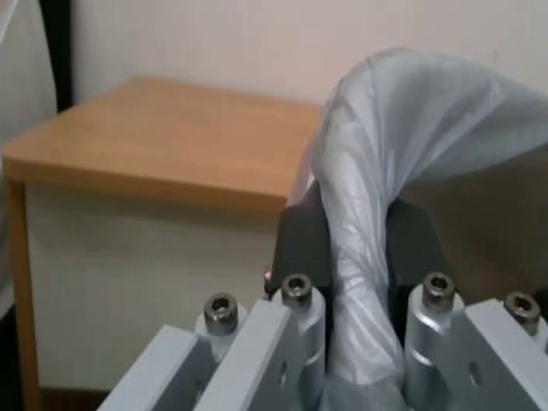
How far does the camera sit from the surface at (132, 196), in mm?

298 mm

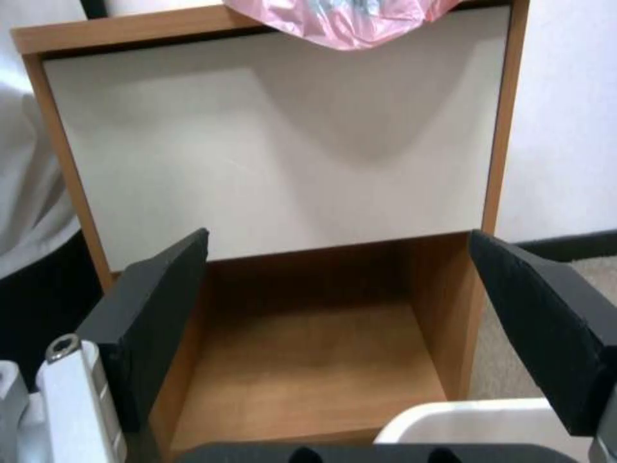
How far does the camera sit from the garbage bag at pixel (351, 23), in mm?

170 mm

